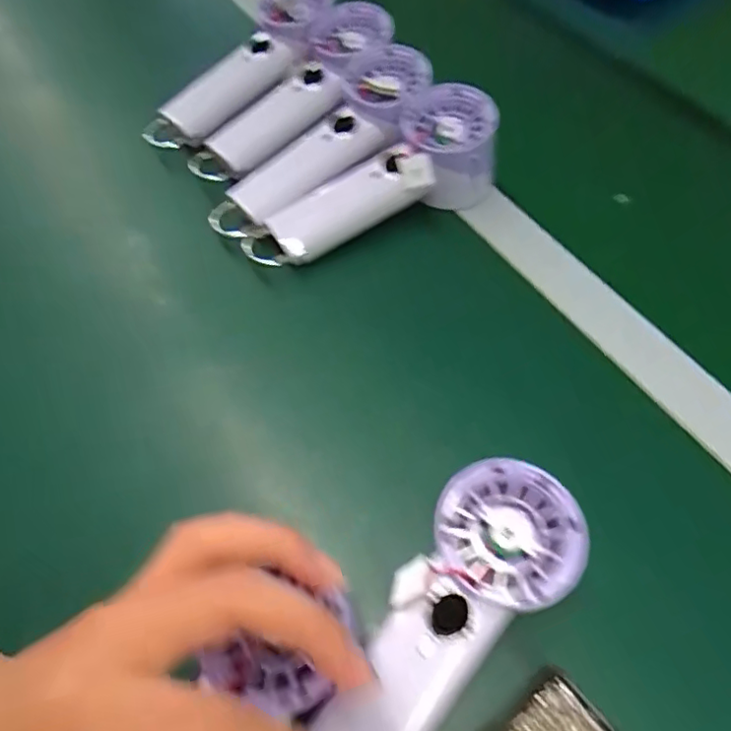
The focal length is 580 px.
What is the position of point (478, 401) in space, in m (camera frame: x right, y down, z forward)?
(0.105, 0.034, 0.540)

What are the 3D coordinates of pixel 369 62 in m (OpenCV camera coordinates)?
(0.003, -0.215, 0.411)

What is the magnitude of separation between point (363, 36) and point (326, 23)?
0.029 m

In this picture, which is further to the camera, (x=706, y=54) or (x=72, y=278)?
(x=72, y=278)

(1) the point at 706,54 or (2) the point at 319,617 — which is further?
(1) the point at 706,54

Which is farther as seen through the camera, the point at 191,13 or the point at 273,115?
the point at 191,13

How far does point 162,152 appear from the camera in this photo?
0.485m

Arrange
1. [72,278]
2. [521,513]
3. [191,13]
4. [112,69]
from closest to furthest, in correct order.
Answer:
[521,513] → [191,13] → [112,69] → [72,278]

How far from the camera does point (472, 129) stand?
39.8cm

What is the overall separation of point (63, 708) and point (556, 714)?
20.5 centimetres

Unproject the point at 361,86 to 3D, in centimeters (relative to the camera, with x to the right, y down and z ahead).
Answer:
(-0.3, -19.8, 41.1)

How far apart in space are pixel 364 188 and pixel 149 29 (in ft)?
2.361

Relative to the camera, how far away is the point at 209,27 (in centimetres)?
81.8

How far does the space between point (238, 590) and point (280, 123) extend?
1.251ft

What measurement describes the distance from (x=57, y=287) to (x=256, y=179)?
2.028 m

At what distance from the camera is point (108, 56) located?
1109 mm

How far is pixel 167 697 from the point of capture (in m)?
0.168

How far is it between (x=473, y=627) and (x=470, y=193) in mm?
286

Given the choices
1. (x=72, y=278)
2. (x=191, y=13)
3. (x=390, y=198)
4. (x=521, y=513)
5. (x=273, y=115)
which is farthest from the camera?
(x=72, y=278)

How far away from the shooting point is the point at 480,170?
15.61 inches

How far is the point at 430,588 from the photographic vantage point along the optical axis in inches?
10.51

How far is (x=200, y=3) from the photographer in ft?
2.454

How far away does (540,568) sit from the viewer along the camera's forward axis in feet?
0.850
